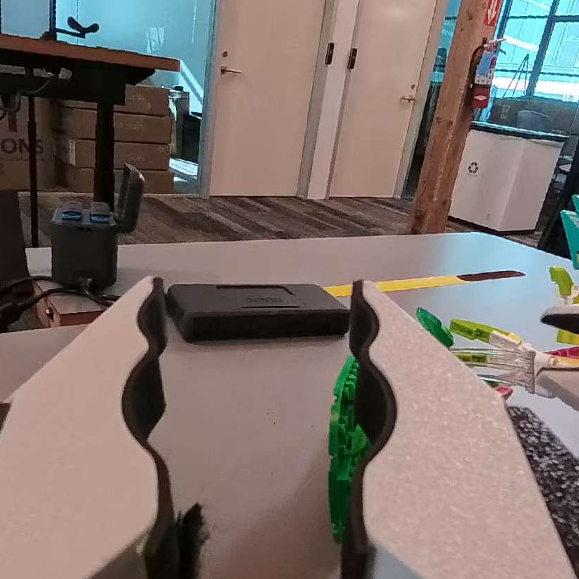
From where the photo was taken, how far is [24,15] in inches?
84.41

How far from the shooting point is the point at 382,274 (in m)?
0.600

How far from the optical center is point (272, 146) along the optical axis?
4.665 metres

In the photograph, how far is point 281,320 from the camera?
0.397 m

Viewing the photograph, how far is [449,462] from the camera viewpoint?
82mm

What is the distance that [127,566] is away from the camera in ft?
0.211

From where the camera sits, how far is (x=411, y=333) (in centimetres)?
11.3

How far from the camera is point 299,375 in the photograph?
1.162 ft
